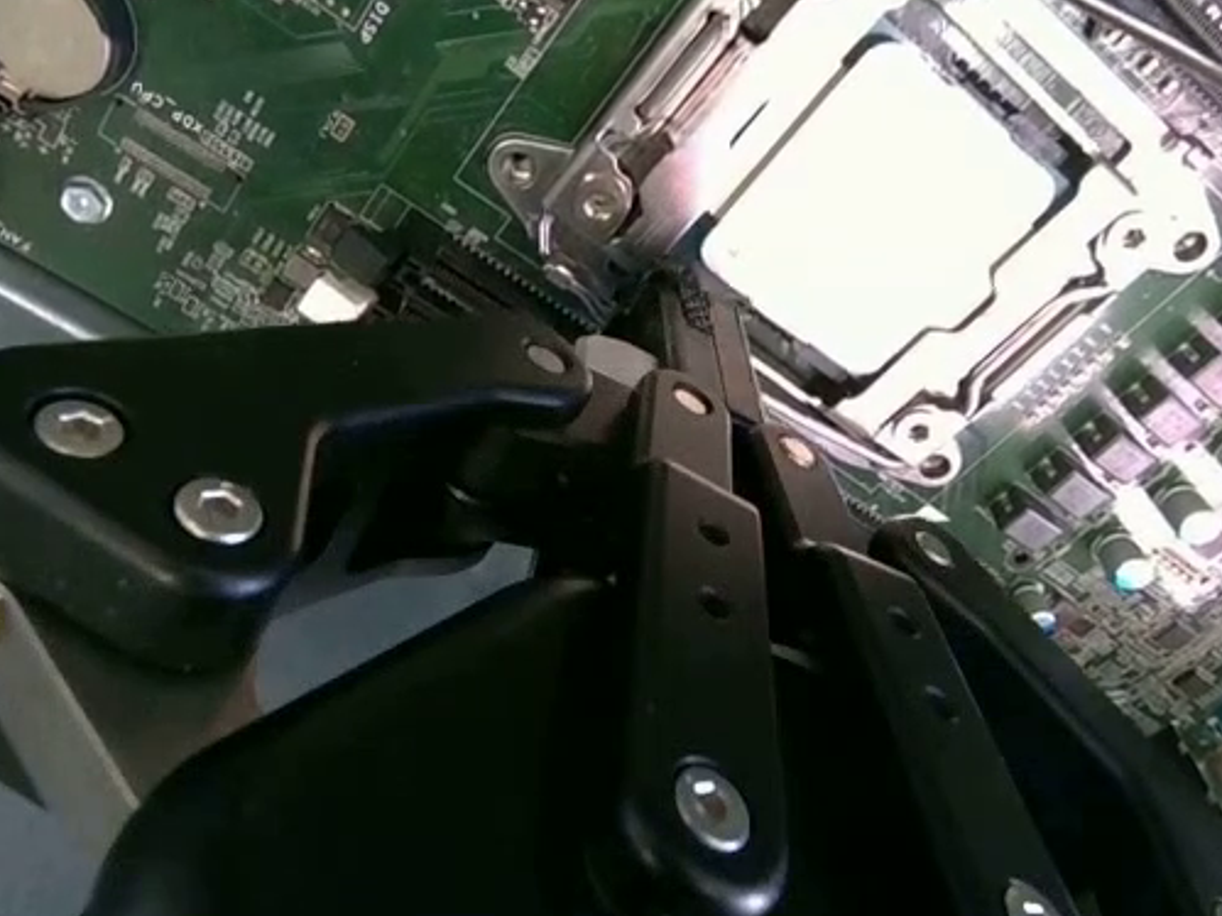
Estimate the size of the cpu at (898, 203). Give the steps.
Actual size ~ 4.4 cm
Opposite edges: (790, 333), (981, 106)
Apparent size = sqrt((981 - 790)**2 + (333 - 106)**2) = 297 px
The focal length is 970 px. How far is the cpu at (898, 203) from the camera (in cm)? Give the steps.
Distance = focal length * actual size / apparent size = 970 * 4.4 / 297 = 14.4 cm
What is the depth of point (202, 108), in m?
0.148
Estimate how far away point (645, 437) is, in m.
0.110
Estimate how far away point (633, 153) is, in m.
0.146
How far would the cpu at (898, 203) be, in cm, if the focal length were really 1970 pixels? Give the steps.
Distance = focal length * actual size / apparent size = 1970 * 4.4 / 297 = 29.2 cm
